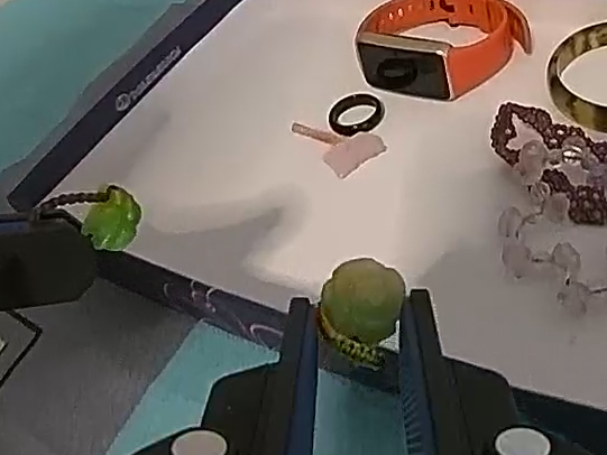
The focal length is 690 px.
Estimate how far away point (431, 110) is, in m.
0.271
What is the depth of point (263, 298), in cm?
22.4
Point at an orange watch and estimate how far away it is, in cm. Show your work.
Pixel: (395, 64)
Edges: (356, 43), (531, 43)
Span in pixels = 531 - 356 = 175 px
Physical span ≈ 7.4 cm
Distance = focal length * physical span / span in pixels = 690 * 7.4 / 175 = 29.2 cm
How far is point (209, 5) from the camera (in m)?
0.343
